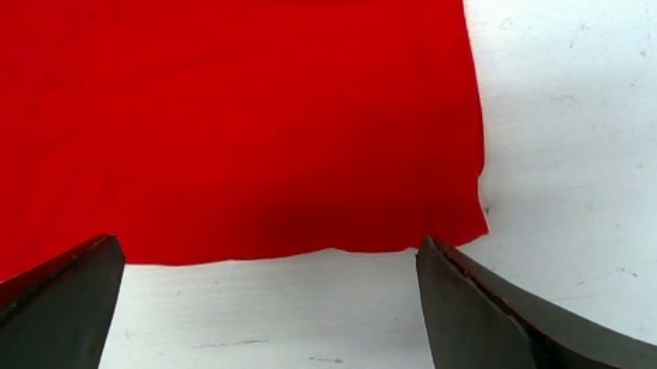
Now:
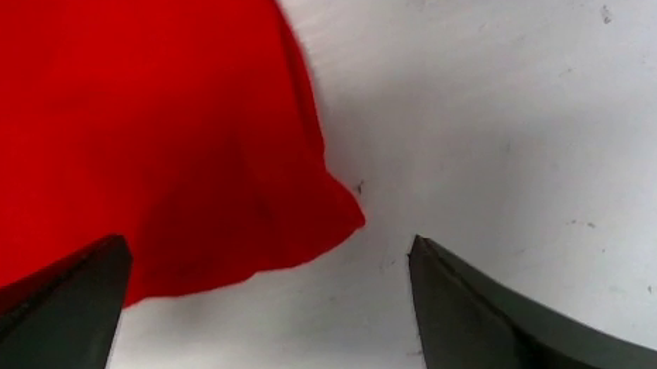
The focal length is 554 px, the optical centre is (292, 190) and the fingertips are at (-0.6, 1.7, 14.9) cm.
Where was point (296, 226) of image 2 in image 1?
[443, 221]
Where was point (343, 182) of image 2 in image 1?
[480, 200]
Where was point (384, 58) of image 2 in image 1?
[527, 129]
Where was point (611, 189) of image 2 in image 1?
[652, 252]
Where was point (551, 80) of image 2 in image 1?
[628, 169]
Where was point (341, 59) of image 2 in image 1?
[501, 123]
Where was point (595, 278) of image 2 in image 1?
[630, 316]
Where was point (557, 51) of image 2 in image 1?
[635, 151]
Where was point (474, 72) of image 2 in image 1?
[581, 152]
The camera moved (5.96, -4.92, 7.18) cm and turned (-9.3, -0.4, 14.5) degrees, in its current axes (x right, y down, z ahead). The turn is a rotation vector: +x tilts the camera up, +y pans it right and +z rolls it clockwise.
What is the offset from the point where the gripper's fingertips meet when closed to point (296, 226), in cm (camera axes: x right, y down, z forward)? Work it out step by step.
Match in image 1: (443, 221)
Lens distortion: small
Without the rotation = (443, 221) rotated by (9.3, 0.4, -14.5) degrees = (440, 92)
Parallax in x = 440 − 296 = 144 px
Pixels from centre = 440 − 292 = 148 px
Depth = (focal length × move right − pixels from centre × move ahead) ÷ parallax = (554 × 5.96 − 148 × 7.18) ÷ 144 = (3301.84 − 1062.64) ÷ 144 = 2239.2 ÷ 144 = 15.5 cm
Right of the camera = (x − centre x) × depth ÷ focal length = (296 − 292) × 15.5 ÷ 554 = 0.1 cm
Down from the camera = (y − centre y) × depth ÷ focal length = (226 − 190) × 15.5 ÷ 554 = 1.0 cm
From the fingertips = (right, down, depth) − fingertips = (0.1, 1.0, 15.5) − (-0.6, 1.7, 14.9) = (0.7, -0.7, 0.6) cm
Between the fingers? maybe
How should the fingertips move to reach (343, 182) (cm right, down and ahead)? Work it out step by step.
Match in image 1: (480, 200)
Lens distortion: small
Without the rotation = (480, 200) rotated by (9.3, 0.4, -14.5) degrees = (473, 61)
Parallax in x = 473 − 343 = 130 px
Pixels from centre = 473 − 292 = 181 px
Depth = (focal length × move right − pixels from centre × move ahead) ÷ parallax = (554 × 5.96 − 181 × 7.18) ÷ 130 = (3301.84 − 1299.58) ÷ 130 = 2002.26 ÷ 130 = 15.4 cm
Right of the camera = (x − centre x) × depth ÷ focal length = (343 − 292) × 15.4 ÷ 554 = 1.4 cm
Down from the camera = (y − centre y) × depth ÷ focal length = (182 − 190) × 15.4 ÷ 554 = -0.2 cm
From the fingertips = (right, down, depth) − fingertips = (1.4, -0.2, 15.4) − (-0.6, 1.7, 14.9) = (2.0, -1.9, 0.5) cm
Between the fingers? no
